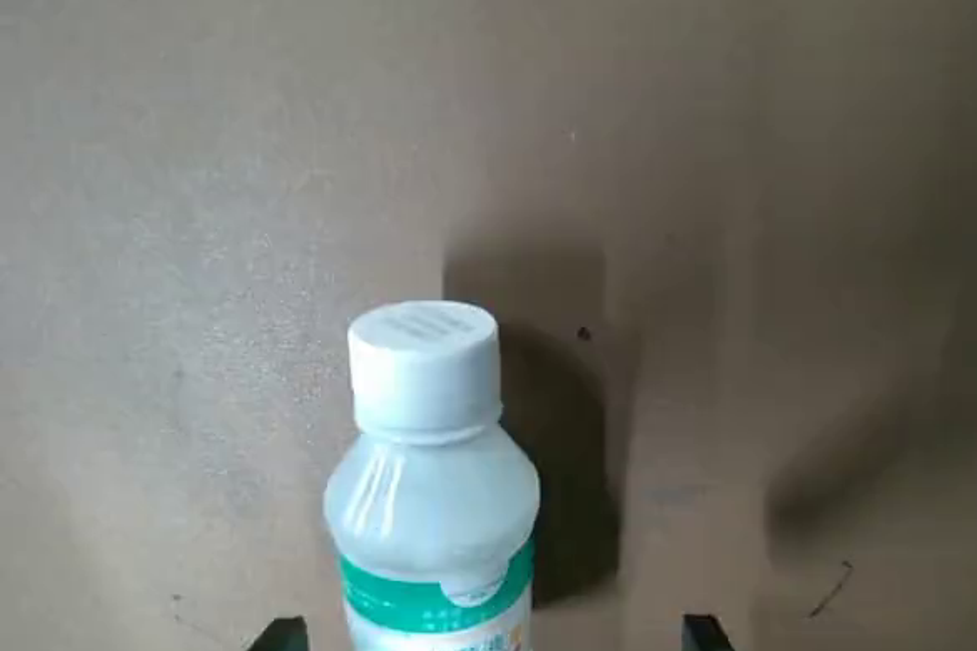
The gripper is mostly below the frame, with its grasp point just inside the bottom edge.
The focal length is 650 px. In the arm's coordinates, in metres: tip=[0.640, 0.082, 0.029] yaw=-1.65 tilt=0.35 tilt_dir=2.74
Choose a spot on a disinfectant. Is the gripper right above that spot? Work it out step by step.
Disinfectant: at (431, 494)
Where the gripper would land: (501, 623)
Offset right in the image ≈ -0.010 m
Offset up in the image ≈ 0.045 m
Image right, in the arm's axes = (cos(yaw), sin(yaw)) = (cos(-1.65), sin(-1.65)) = (-0.079, -0.997)
Image up, in the arm's axes = (-sin(yaw), cos(yaw)) = (0.997, -0.079)
Move = offset right · image right + offset up · image up = -0.010 · (-0.079, -0.997) + 0.045 · (0.997, -0.079) = (0.046, 0.006) m
New position = tip + move = (0.640, 0.082) + (0.046, 0.006) = (0.686, 0.088) m
Length of the move = √(0.046² + 0.006²) = 0.046 m
Lined up (within 0.02 m)? 0.046 ≥ 0.02, so no
